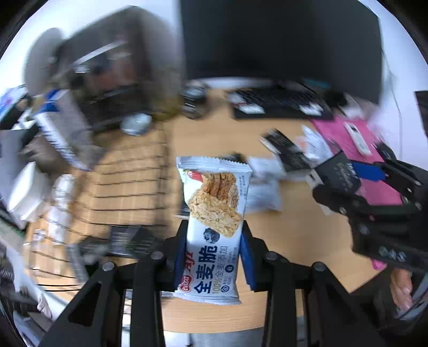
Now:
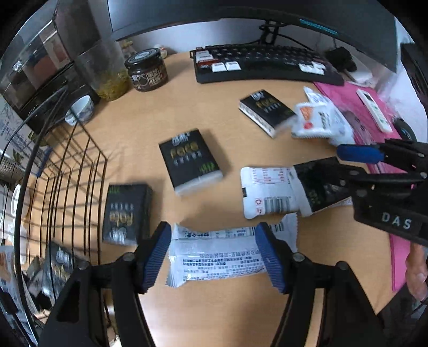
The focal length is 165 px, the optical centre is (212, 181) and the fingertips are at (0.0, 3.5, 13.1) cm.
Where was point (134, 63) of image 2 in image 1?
[192, 99]
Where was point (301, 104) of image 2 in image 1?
[299, 138]
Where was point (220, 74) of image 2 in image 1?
[247, 114]
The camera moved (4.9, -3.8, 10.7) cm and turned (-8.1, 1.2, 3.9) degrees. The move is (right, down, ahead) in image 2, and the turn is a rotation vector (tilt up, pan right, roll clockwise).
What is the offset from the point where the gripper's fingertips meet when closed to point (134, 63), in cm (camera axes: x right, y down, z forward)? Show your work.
In image 1: (192, 99)
Lens distortion: too large to triangulate
Estimated depth: about 18.8 cm
Right of the camera: about -12.2 cm
Down from the camera: about -18.5 cm
From the fingertips = (right, down, depth) - fingertips = (-12.2, -18.5, 18.8) - (0.0, 3.5, 13.1) = (-12.2, -22.0, 5.7) cm
Would the fingertips close on that exact spot? no
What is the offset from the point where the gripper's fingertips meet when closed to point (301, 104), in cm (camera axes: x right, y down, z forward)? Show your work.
In image 1: (299, 138)
Lens distortion: too large to triangulate
Estimated depth: about 18.8 cm
Right of the camera: about 12.5 cm
Down from the camera: about -10.9 cm
From the fingertips = (right, down, depth) - fingertips = (12.5, -10.9, 18.8) - (0.0, 3.5, 13.1) = (12.5, -14.4, 5.7) cm
Would the fingertips close on that exact spot? no
